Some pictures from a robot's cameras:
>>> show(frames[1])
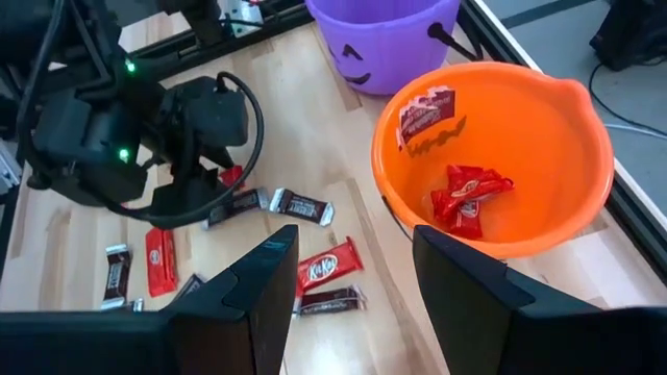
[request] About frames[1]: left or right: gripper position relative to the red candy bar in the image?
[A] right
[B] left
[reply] [A]
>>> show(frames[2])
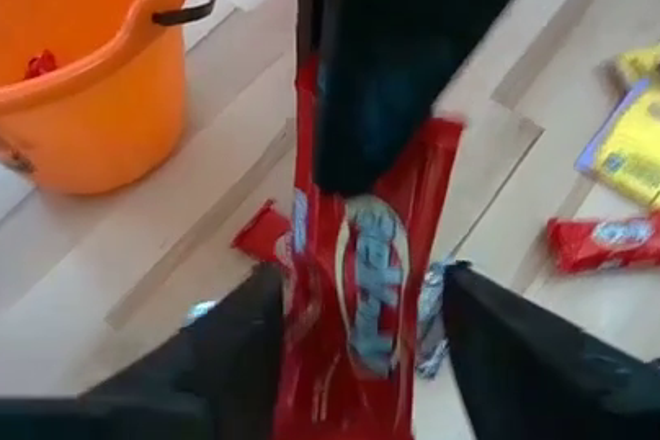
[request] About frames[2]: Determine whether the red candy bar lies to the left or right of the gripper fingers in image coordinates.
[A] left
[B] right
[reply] [B]
